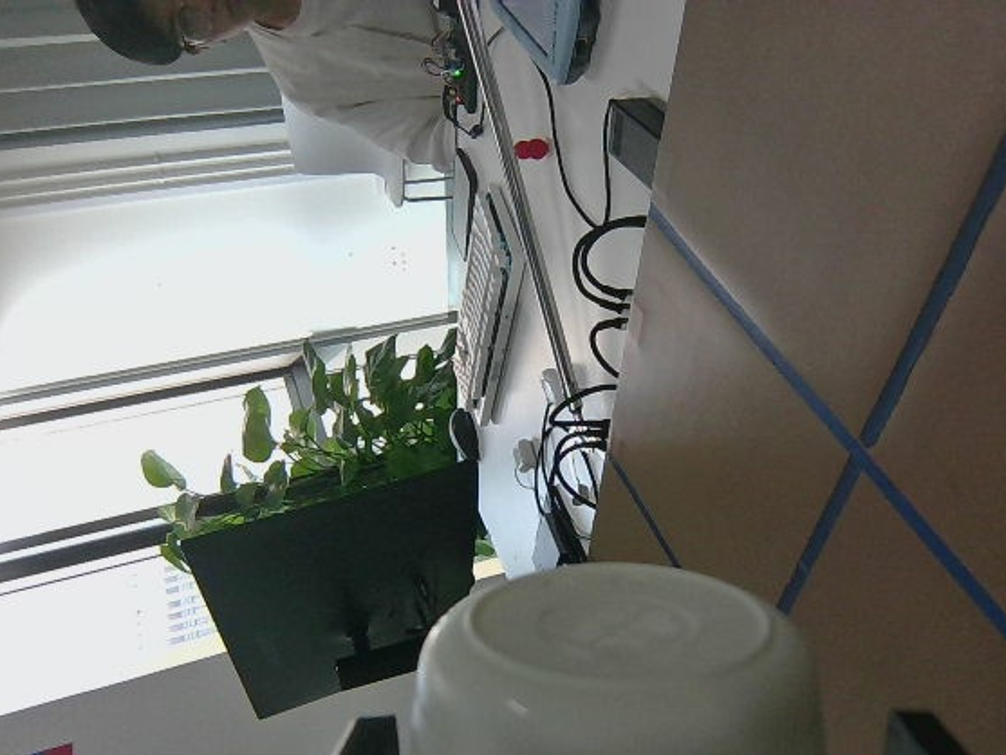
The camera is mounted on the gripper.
### Quick check: width of the monitor @ [327, 615], in cm? Just the number.
30.6

